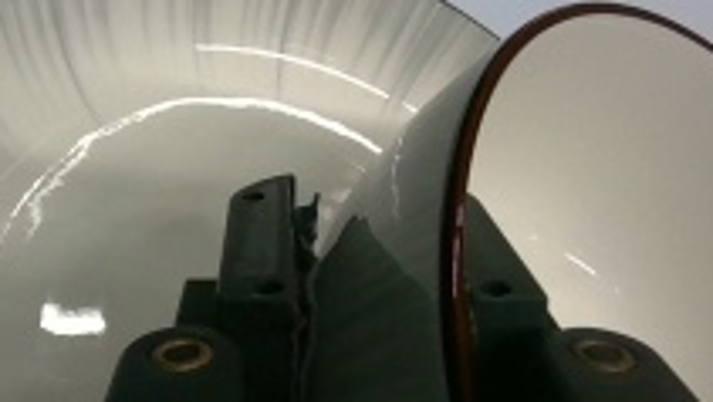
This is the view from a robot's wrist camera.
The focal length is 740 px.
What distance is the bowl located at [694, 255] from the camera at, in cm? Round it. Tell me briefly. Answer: 18 centimetres from the camera.
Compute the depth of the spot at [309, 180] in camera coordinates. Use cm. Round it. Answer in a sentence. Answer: It's roughly 16 centimetres from the lens.
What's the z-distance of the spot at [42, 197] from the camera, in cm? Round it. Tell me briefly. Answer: 13 centimetres, roughly.
